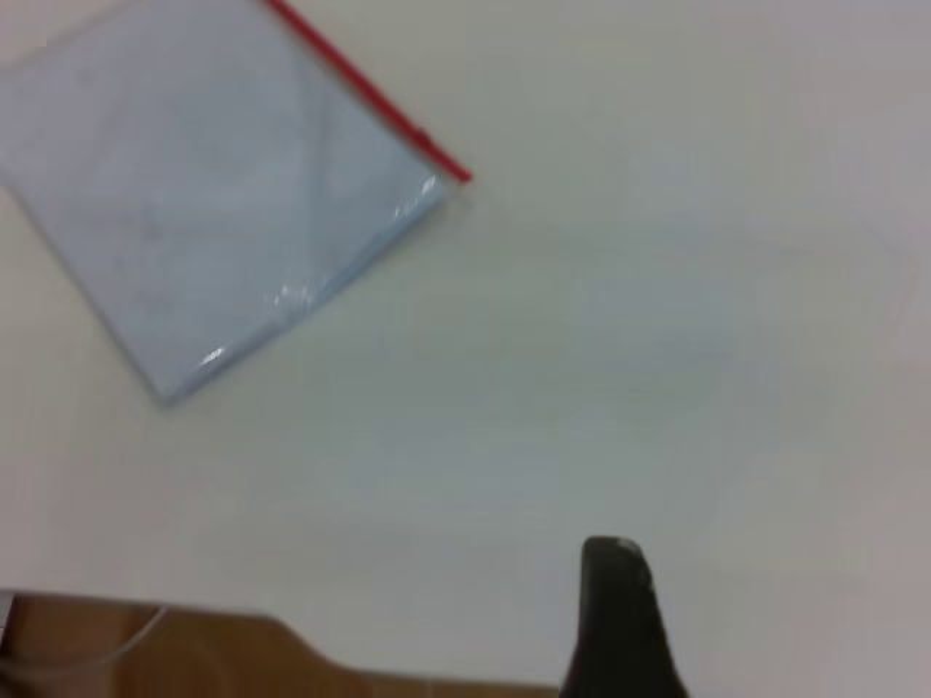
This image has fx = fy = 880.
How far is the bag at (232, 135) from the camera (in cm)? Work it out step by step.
True size: about 23.5 cm
Endpoints: (60, 259), (344, 55)
Size in pixels = sqrt((344 - 60)^2 + (259 - 55)^2) = 350 px
Depth = focal length * true size / size in pixels = 880 * 23.5 / 350 = 59.1 cm
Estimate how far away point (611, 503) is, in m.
0.480
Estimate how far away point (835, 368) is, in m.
0.501
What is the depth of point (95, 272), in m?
0.571
